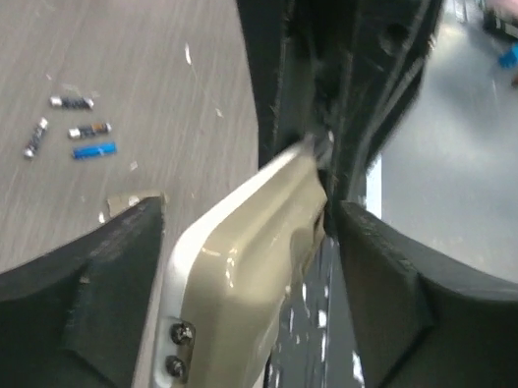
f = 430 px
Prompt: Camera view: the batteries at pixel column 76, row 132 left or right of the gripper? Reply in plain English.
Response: Going by the photo, left.

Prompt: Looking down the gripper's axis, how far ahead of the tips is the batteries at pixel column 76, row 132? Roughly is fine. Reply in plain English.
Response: Still 22 cm.

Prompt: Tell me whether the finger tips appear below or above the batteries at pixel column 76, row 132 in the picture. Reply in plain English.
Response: The finger tips appear below the batteries at pixel column 76, row 132 in the picture.

